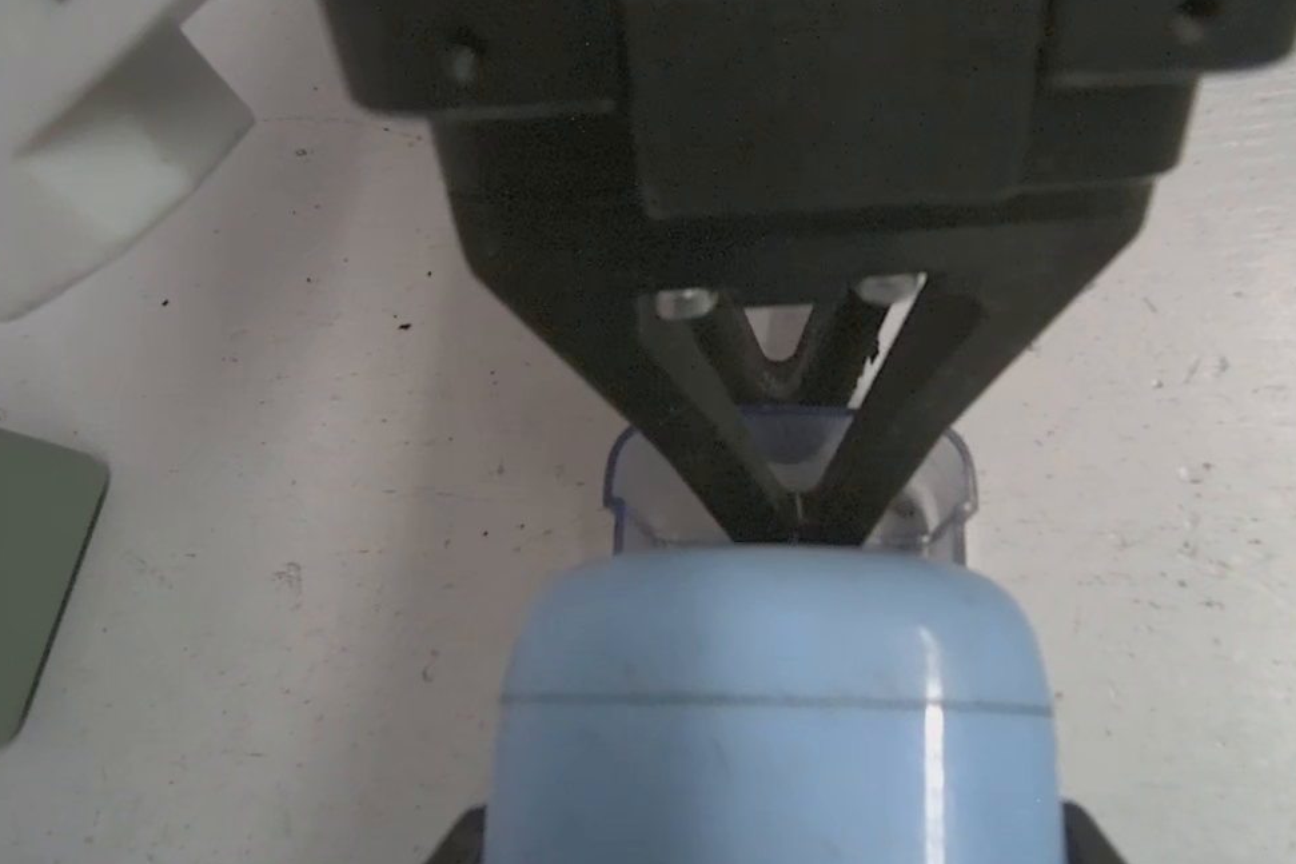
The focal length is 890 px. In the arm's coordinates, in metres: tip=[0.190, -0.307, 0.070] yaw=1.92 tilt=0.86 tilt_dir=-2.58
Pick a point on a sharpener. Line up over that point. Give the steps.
Sharpener: pixel (768, 749)
Where the gripper would land: (725, 824)
Error right in the picture ~ 0.010 m
Error up in the picture ~ 0.009 m
Picture right, in the arm's axes = (cos(yaw), sin(yaw)) = (cos(1.92), sin(1.92)) = (-0.342, 0.940)
Picture up, in the arm's axes = (-sin(yaw), cos(yaw)) = (-0.940, -0.342)
Move = error right * picture right + error up * picture up = 0.010 * (-0.342, 0.940) + 0.009 * (-0.940, -0.342) = (-0.012, 0.006) m
Target = tip + move = (0.190, -0.307) + (-0.012, 0.006) = (0.178, -0.301) m
Distance to move = sqrt((-0.012)**2 + 0.006**2) = 0.013 m
Lined up before moving (within 0.02 m)? 0.013 < 0.02, so yes
